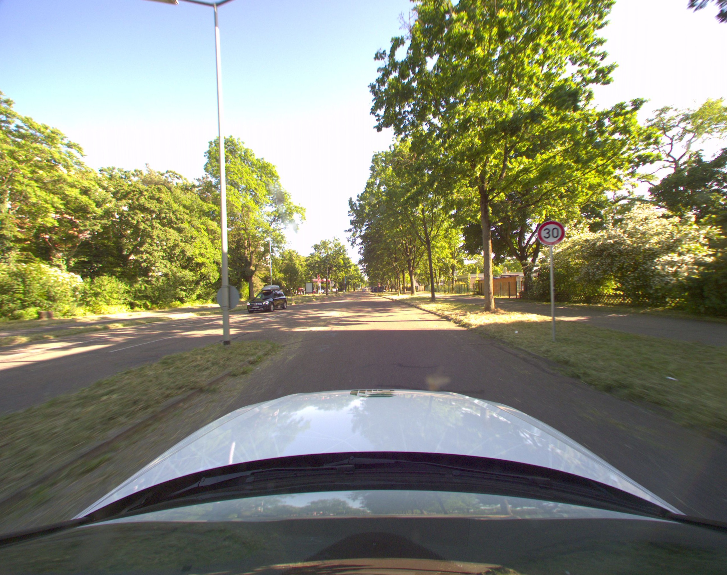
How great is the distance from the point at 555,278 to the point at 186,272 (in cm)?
3374

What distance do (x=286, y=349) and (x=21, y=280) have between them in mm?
22586

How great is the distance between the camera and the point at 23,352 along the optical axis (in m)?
8.22

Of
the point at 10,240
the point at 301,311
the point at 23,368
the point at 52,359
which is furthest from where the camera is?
the point at 10,240

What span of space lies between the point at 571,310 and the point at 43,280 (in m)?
32.0

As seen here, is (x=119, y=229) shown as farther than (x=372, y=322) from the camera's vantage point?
Yes

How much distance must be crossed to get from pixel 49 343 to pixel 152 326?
3996mm

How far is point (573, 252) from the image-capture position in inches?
604

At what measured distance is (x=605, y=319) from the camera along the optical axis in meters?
9.66

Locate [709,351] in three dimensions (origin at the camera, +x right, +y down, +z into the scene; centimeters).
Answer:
(604, 114, 482)

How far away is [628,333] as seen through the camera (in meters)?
6.69

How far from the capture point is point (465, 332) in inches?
355

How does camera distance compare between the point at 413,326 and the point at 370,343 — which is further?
the point at 413,326

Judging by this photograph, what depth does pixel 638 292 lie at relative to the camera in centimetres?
1249

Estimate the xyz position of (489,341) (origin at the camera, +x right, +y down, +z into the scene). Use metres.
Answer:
(3.27, 1.49, 7.34)

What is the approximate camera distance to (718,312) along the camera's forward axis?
9.05 m

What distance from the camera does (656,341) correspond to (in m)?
5.76

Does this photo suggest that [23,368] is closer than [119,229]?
Yes

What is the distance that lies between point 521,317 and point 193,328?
13.9 m

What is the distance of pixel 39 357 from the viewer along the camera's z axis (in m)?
7.34

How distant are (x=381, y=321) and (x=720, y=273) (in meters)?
10.8

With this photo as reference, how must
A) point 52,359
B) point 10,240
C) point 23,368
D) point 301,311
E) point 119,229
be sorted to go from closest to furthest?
1. point 23,368
2. point 52,359
3. point 301,311
4. point 10,240
5. point 119,229

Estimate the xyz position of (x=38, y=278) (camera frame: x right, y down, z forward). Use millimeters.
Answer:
(-21651, -499, 17838)
